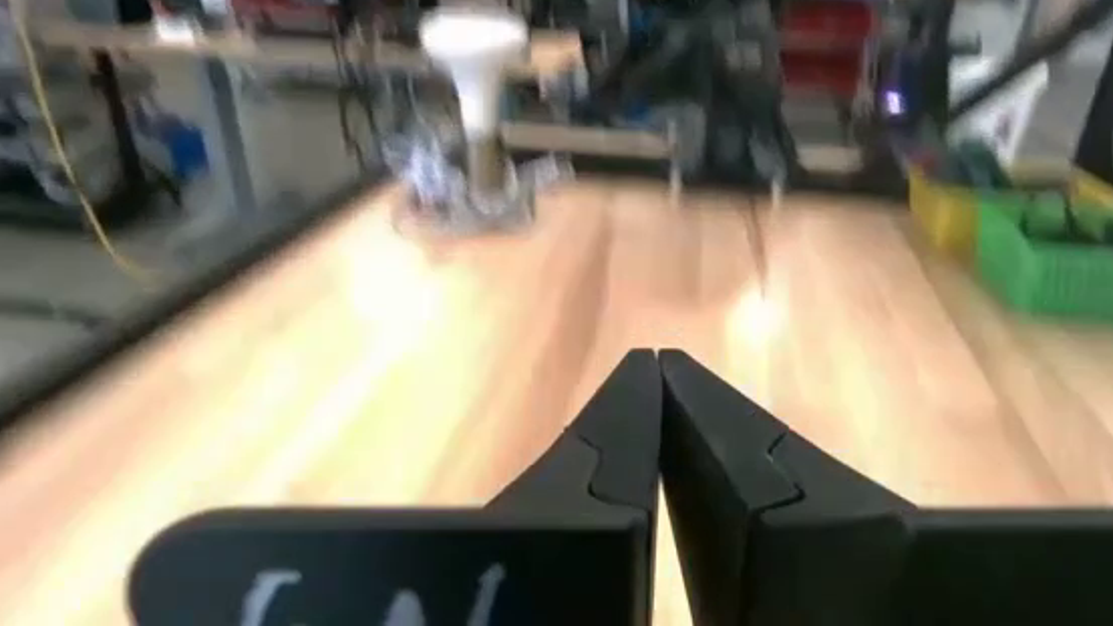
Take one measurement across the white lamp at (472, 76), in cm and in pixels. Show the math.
True size ≈ 16.7 cm
Edge pixels: (472, 9), (472, 194)
Size in the image = 194 - 9 = 185 px
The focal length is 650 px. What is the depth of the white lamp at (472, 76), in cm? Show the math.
Distance from the camera = focal length * true size / size in the image = 650 * 16.7 / 185 = 58.7 cm
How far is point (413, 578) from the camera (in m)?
0.036
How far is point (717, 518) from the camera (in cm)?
7.2
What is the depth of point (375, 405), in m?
0.361
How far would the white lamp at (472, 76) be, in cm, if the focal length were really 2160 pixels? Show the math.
Distance from the camera = focal length * true size / size in the image = 2160 * 16.7 / 185 = 195.0 cm
